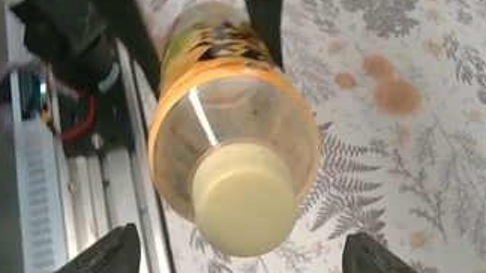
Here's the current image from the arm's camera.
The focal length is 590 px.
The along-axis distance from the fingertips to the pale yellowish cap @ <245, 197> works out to 1.8 cm.
